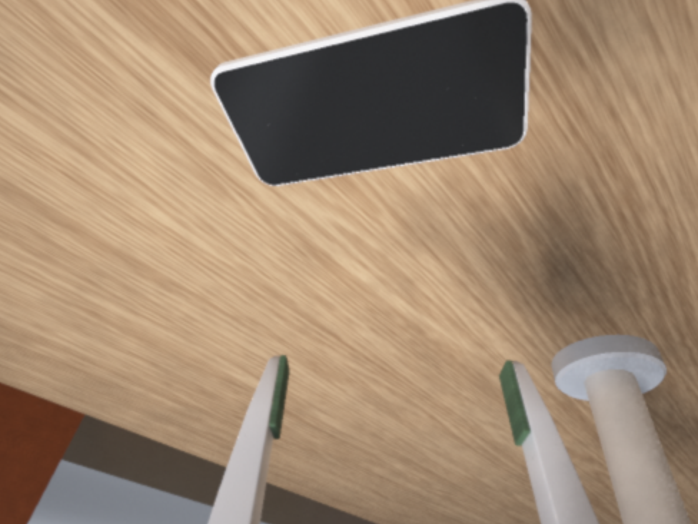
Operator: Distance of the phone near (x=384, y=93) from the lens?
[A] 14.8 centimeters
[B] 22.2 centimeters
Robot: B
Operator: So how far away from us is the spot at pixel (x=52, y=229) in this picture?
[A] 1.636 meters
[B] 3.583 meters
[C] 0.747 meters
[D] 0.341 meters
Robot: D
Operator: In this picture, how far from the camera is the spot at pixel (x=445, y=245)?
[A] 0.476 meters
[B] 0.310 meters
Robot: B
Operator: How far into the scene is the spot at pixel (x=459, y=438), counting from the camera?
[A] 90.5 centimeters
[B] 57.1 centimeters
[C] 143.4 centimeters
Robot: B
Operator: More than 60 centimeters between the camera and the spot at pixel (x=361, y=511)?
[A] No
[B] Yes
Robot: B
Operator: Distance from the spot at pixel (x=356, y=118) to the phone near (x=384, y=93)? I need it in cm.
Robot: 2.0 centimeters.
